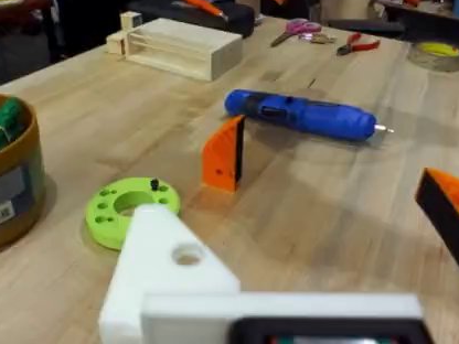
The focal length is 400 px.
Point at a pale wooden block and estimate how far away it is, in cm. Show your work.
Pixel: (188, 50)
Endpoints: (124, 36), (240, 61)
Span in the image = √((240 - 124)² + (61 - 36)²) = 119 px
Real span ≈ 21.5 cm
Distance from the camera = focal length · real span / span in the image = 400 · 21.5 / 119 = 72.3 cm
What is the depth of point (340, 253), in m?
0.372
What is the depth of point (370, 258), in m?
0.369
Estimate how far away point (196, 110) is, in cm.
59.0
